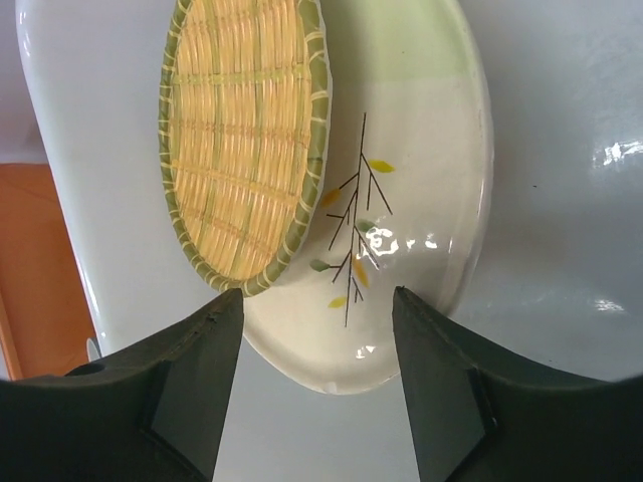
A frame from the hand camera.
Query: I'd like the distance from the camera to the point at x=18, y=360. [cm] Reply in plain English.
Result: About 53.0 cm from the camera.
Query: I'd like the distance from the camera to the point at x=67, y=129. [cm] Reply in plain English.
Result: About 25.0 cm from the camera.
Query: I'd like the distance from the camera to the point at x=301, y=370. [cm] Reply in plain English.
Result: About 20.3 cm from the camera.
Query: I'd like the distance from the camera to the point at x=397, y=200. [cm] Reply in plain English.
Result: About 13.7 cm from the camera.
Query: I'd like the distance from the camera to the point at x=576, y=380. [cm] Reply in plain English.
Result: About 6.7 cm from the camera.
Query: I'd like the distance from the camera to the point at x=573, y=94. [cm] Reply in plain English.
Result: About 14.8 cm from the camera.
